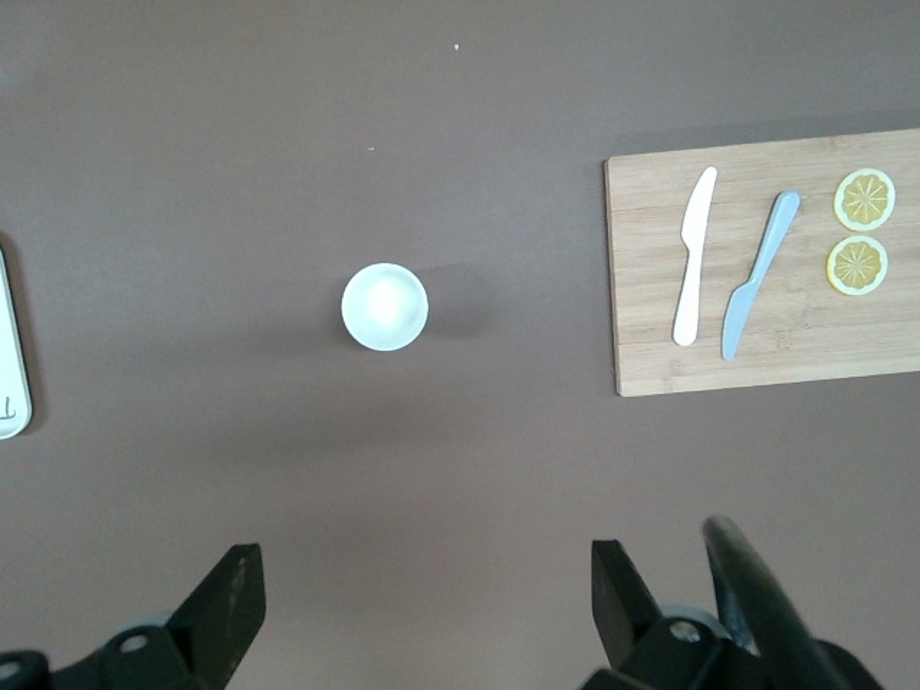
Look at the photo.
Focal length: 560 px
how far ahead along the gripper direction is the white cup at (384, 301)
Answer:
Roughly 0.353 m
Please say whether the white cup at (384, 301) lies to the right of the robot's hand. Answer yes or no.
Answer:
No
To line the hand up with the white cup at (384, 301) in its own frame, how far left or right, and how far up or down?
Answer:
0.058 m left, 0.061 m up
